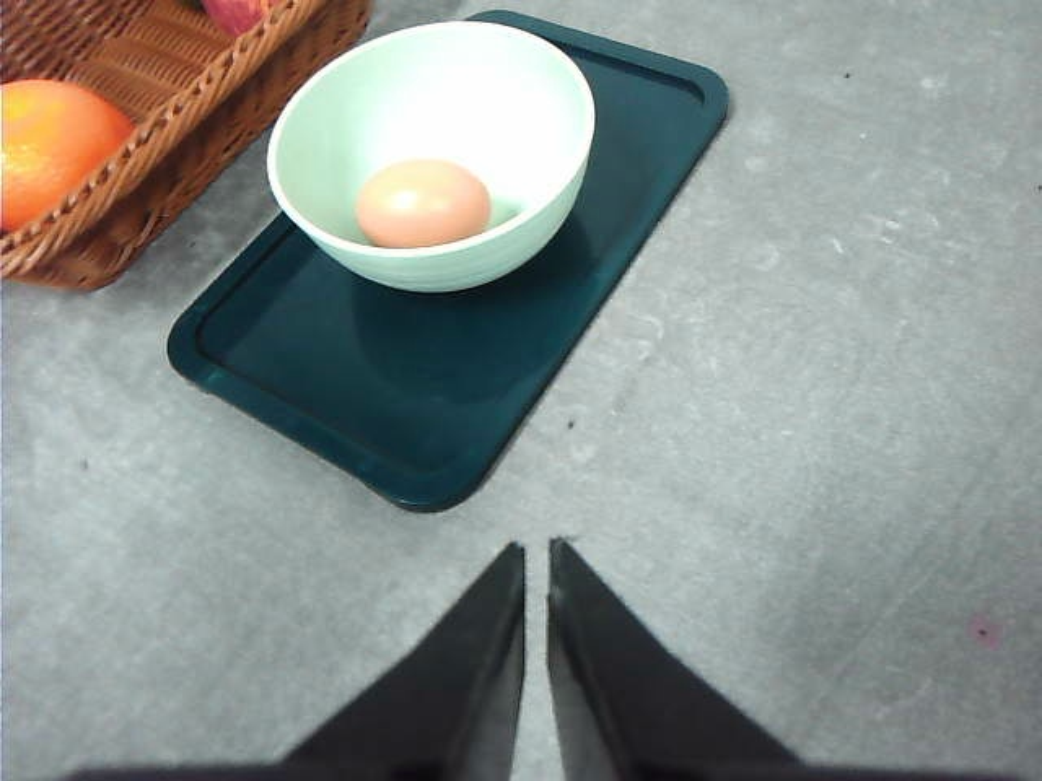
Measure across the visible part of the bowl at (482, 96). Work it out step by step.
Actual span ≈ 12.9 cm
Edges: (267, 156), (586, 156)
Apparent span = 586 - 267 = 319 px
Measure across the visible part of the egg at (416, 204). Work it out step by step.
Actual span ≈ 5.6 cm
Edges: (355, 204), (489, 204)
Apparent span = 489 - 355 = 134 px
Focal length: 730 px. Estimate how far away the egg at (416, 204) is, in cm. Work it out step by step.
Depth = focal length × actual span / apparent span = 730 × 5.6 / 134 = 30.5 cm
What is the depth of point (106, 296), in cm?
35.4
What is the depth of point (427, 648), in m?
0.09
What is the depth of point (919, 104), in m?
0.36
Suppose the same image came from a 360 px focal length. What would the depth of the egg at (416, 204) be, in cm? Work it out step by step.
Depth = focal length × actual span / apparent span = 360 × 5.6 / 134 = 15.0 cm
